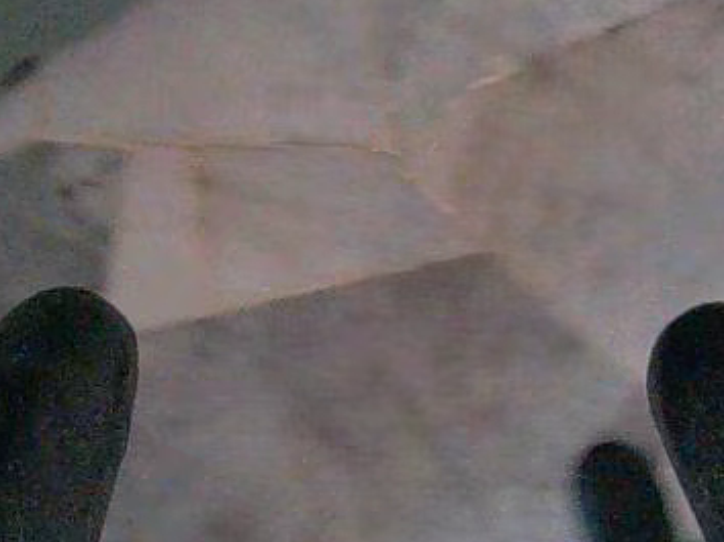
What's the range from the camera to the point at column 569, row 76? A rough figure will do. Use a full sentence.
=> Measured from the camera, the point at column 569, row 76 is 62cm away.
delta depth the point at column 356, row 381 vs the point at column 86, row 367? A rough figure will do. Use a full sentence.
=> Measured from the camera, the point at column 356, row 381 sits behind the point at column 86, row 367 by 57cm.
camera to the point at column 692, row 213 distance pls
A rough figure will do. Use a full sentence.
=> The estimated depth of the point at column 692, row 213 from the camera is 62cm.
